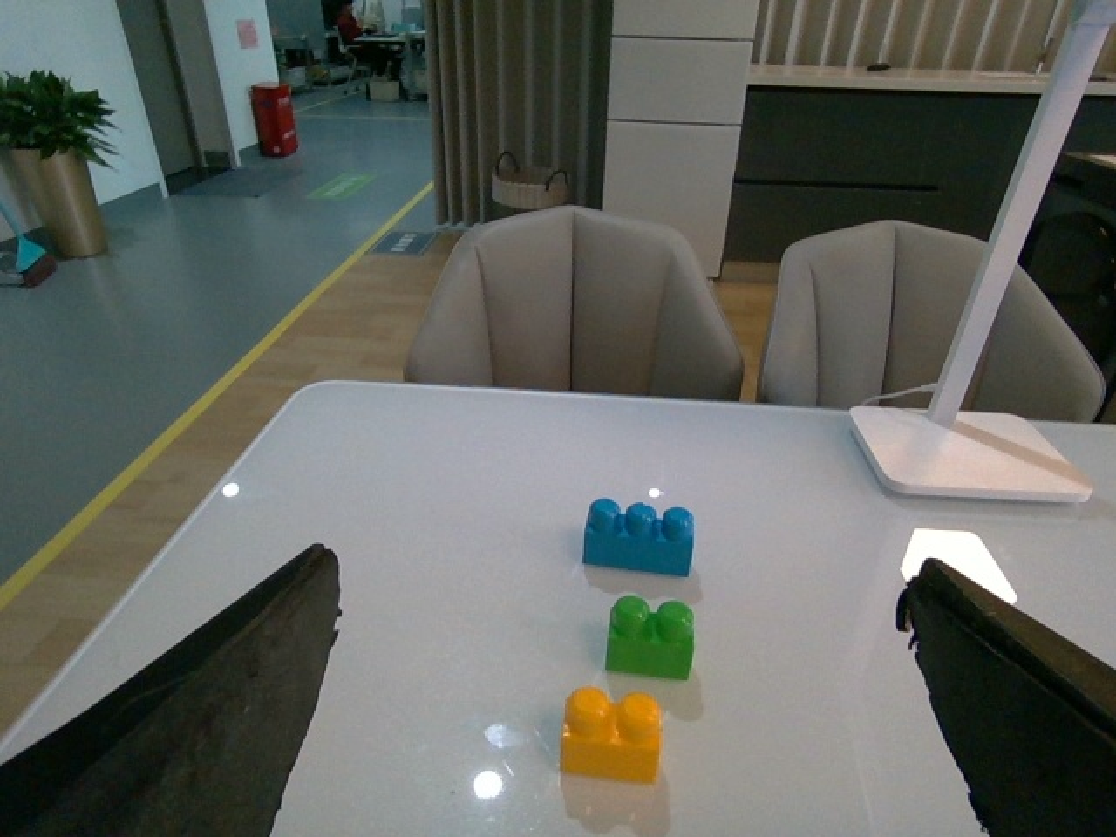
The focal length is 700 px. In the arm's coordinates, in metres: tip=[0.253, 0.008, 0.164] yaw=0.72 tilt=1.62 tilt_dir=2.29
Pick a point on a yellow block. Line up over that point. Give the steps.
Yellow block: at (611, 734)
Spot straight below the gripper: below the image
Offset right in the image ≈ 0.034 m
Offset up in the image ≈ 0.215 m
Image right, in the arm's axes = (cos(yaw), sin(yaw)) = (cos(0.72), sin(0.72)) = (0.752, 0.659)
Image up, in the arm's axes = (-sin(yaw), cos(yaw)) = (-0.659, 0.752)
Move = offset right × image right + offset up × image up = 0.034 × (0.752, 0.659) + 0.215 × (-0.659, 0.752) = (-0.116, 0.184) m
New position = tip + move = (0.253, 0.008) + (-0.116, 0.184) = (0.137, 0.192) m
Length of the move = √((-0.116)² + 0.184²) = 0.218 m
Lined up before the move (within 0.02 m)? 0.218 ≥ 0.02, so no
